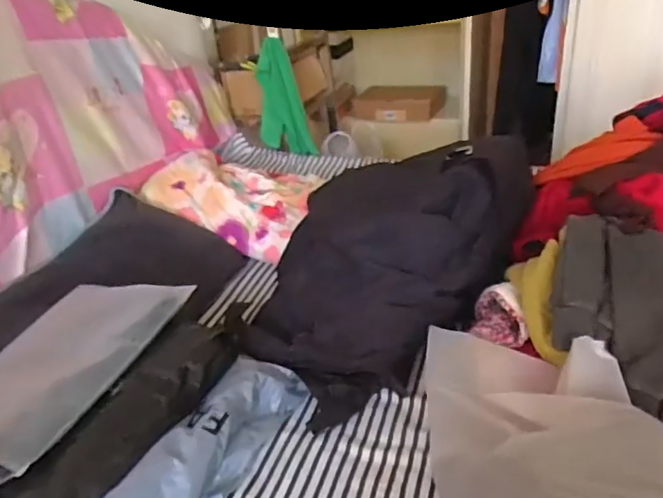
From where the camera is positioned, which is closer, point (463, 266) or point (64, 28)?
point (463, 266)

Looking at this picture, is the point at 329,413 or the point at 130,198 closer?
the point at 329,413

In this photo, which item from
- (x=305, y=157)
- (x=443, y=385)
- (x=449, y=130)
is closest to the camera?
(x=443, y=385)

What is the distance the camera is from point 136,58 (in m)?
1.405

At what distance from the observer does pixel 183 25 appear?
165.5cm

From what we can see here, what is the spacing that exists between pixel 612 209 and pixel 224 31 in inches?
60.30

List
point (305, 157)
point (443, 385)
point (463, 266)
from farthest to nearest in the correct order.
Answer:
point (305, 157), point (463, 266), point (443, 385)

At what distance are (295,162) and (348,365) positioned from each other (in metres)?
1.008

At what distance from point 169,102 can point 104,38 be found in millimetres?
248

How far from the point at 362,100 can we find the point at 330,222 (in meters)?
1.663

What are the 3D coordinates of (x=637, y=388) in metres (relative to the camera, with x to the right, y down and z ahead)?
(0.414, 0.188, 0.737)

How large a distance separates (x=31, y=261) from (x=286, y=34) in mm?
1546

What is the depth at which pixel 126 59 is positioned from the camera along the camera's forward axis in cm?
137.3

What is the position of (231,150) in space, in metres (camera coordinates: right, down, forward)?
(-0.326, -0.321, 1.795)

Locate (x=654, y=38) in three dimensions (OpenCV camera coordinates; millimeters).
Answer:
(1039, -676, 1747)

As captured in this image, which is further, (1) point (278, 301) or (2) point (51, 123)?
(2) point (51, 123)

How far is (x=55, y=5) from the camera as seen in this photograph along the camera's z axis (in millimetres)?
1185

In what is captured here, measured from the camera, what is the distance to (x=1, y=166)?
1.099 m

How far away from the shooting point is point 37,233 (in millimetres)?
1202

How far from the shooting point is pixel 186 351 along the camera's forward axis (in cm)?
82.4

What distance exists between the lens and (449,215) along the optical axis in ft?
2.782

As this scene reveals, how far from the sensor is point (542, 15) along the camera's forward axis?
1.964 m

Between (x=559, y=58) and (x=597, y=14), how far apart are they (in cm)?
21.6
